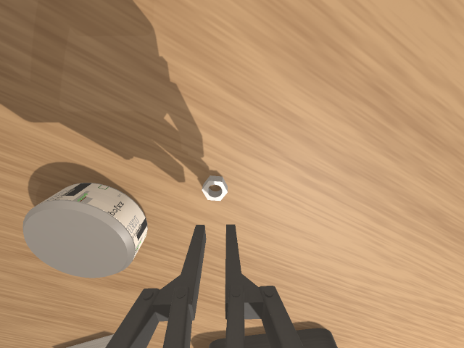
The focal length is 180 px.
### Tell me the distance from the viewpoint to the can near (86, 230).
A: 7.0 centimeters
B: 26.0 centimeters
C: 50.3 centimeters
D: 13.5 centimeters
D: 13.5 centimeters

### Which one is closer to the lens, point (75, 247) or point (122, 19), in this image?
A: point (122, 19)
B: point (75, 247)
A: point (122, 19)

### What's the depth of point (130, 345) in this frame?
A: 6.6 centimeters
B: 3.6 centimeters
A: 6.6 centimeters

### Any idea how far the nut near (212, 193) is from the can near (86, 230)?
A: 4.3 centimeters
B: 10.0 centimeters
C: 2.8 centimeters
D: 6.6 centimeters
B: 10.0 centimeters

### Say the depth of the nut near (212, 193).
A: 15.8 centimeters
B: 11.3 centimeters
A: 15.8 centimeters

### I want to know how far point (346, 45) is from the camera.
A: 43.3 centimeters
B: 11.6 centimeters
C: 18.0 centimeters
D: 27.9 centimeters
B: 11.6 centimeters

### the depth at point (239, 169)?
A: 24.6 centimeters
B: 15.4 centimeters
B: 15.4 centimeters

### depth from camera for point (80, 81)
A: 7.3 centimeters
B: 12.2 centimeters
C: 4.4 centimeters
B: 12.2 centimeters

